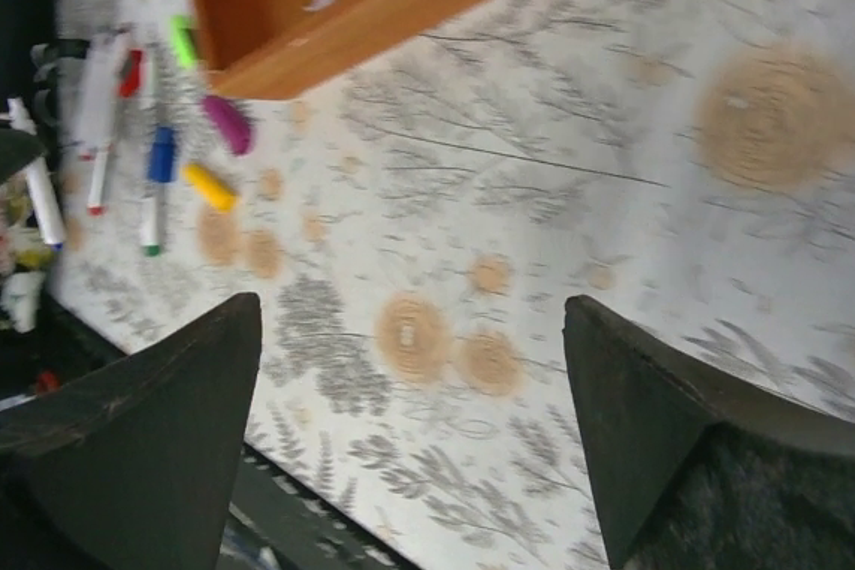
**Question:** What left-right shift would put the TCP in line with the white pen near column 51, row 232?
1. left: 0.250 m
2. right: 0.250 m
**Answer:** 1.

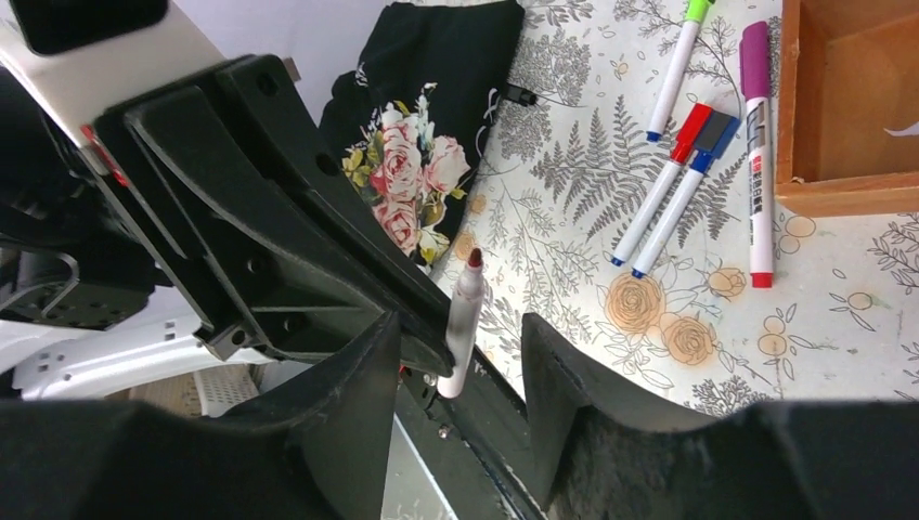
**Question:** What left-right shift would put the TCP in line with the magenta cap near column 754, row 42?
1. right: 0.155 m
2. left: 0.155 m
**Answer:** 1.

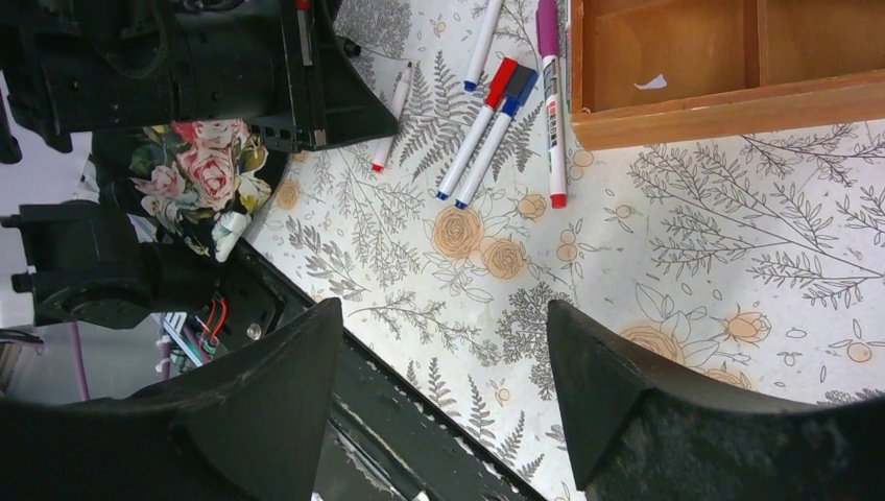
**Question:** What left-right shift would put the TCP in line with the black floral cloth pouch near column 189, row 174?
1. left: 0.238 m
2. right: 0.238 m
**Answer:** 1.

